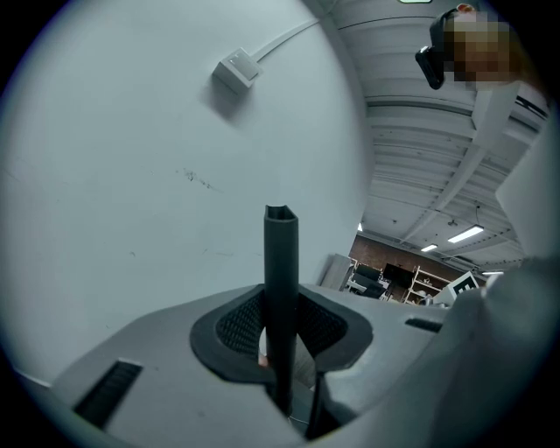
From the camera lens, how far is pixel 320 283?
1070 millimetres

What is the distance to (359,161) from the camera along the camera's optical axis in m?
1.108

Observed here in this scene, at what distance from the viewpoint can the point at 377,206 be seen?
130.65 inches

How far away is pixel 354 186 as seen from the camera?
1.133m

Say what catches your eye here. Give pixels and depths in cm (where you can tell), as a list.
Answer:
- wall box [235, 72]
- nozzle [281, 255]: 8.0 cm

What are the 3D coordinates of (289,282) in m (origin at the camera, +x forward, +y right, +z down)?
(0.083, 0.006, 0.039)

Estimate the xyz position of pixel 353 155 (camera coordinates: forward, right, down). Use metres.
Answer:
(0.937, 0.596, -0.557)

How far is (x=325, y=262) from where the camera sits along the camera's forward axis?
1.006 metres

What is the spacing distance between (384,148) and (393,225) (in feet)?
11.387

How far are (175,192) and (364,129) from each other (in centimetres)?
171.3

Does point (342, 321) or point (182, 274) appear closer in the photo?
point (342, 321)

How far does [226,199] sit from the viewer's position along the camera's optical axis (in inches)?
12.18

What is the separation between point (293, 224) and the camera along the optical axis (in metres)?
0.080

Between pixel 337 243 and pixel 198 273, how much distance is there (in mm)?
1088

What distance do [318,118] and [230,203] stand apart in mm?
540

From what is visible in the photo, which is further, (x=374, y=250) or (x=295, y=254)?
(x=374, y=250)

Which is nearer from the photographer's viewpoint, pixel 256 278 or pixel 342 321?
pixel 342 321

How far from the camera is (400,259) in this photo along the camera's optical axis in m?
4.515
